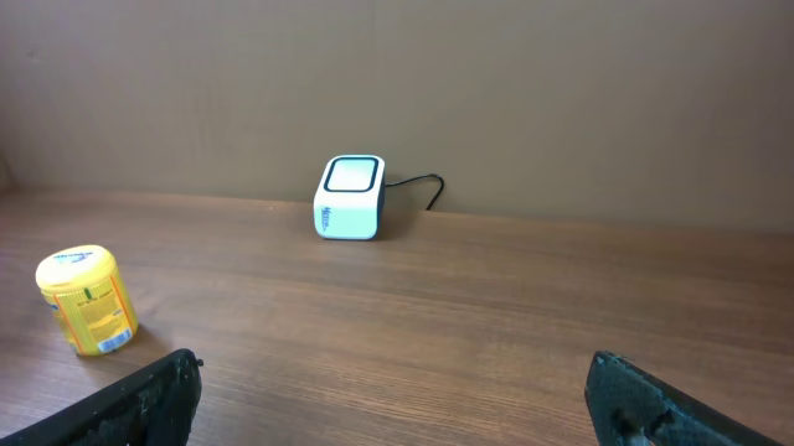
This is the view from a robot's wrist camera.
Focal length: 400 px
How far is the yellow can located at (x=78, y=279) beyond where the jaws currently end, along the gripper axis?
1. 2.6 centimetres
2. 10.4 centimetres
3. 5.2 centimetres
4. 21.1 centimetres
4. 21.1 centimetres
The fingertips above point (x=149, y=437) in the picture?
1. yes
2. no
1. yes
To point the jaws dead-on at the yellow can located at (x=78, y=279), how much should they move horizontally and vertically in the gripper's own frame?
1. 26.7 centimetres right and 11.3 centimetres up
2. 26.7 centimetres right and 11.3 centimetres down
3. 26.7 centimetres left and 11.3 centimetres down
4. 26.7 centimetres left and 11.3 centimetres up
3. 26.7 centimetres left and 11.3 centimetres down
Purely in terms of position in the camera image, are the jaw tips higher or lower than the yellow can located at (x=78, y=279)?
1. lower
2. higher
1. lower
